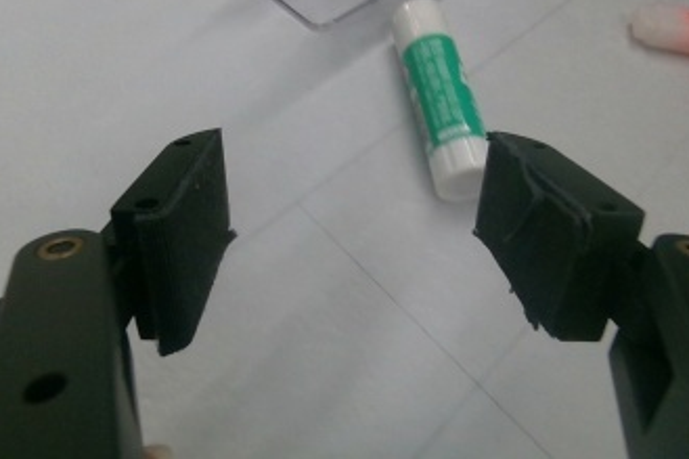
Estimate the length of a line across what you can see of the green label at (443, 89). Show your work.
Physical span ~ 2.2 cm
Edge pixels: (414, 99), (466, 83)
Apparent span = sqrt((466 - 414)**2 + (99 - 83)**2) = 54 px
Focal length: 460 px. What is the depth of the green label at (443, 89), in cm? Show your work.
Depth = focal length * physical span / apparent span = 460 * 2.2 / 54 = 18.7 cm
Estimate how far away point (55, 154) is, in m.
0.186
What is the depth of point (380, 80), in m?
0.217
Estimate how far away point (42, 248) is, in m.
0.077
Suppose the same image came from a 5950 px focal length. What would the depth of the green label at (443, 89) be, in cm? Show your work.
Depth = focal length * physical span / apparent span = 5950 * 2.2 / 54 = 242.4 cm
